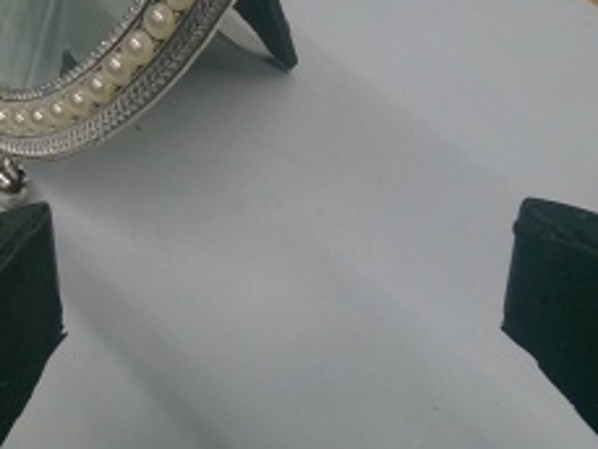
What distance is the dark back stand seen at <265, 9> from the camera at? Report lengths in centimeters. 19.4
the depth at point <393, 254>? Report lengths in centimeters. 19.6
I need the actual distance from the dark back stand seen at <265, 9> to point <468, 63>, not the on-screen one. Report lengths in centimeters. 12.4
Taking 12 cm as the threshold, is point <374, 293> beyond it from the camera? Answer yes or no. yes
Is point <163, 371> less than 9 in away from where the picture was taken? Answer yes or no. yes
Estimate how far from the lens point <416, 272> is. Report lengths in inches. 7.7
